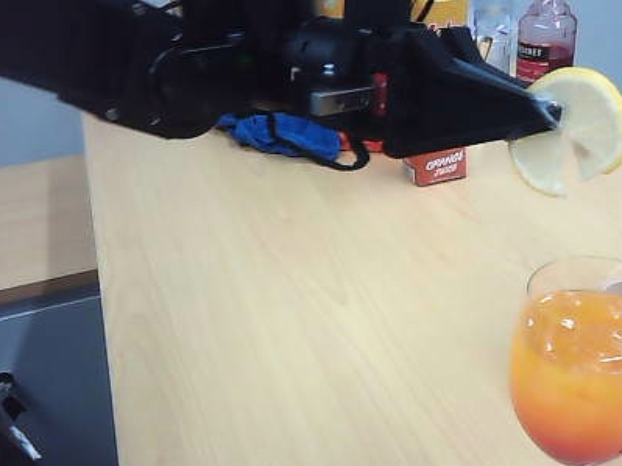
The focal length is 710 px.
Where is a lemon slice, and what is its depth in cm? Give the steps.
Location: (594, 128)
Edges: (544, 77), (591, 177)
Size in pixels = sqrt((591 - 544)^2 + (177 - 77)^2) = 110 px
Real size ≈ 5.1 cm
Distance from the camera = focal length * real size / size in pixels = 710 * 5.1 / 110 = 32.9 cm
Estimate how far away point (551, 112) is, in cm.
32.9
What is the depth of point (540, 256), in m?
0.759
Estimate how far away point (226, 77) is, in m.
0.361
